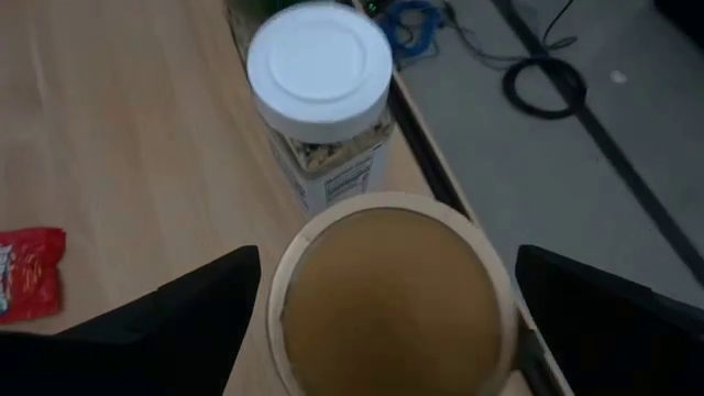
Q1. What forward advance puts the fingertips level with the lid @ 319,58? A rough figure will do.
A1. Around 2 centimetres to go.

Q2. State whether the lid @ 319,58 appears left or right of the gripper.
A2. Left!

